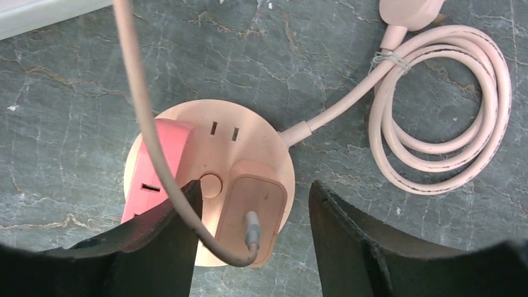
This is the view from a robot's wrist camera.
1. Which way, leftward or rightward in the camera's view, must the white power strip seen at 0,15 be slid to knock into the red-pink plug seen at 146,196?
rightward
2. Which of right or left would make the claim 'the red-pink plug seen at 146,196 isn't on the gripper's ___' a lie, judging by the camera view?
left
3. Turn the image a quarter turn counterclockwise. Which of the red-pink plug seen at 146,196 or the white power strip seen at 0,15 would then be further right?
the red-pink plug
